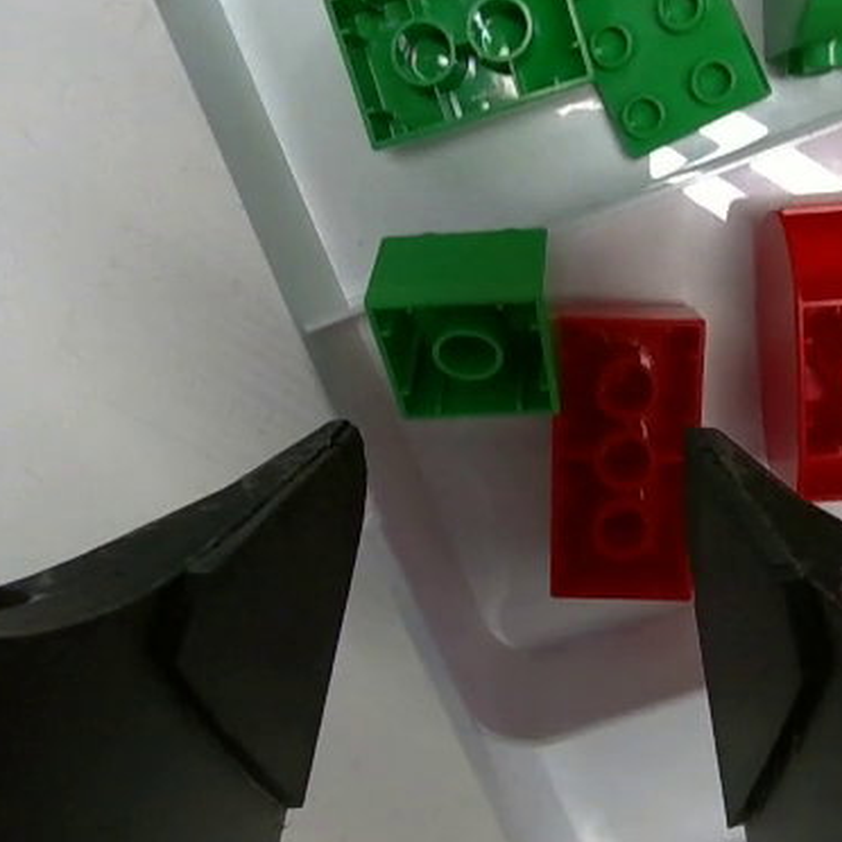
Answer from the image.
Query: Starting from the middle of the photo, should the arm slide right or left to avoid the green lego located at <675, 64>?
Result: left
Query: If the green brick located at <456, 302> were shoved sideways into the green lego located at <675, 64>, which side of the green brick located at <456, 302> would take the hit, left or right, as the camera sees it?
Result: right
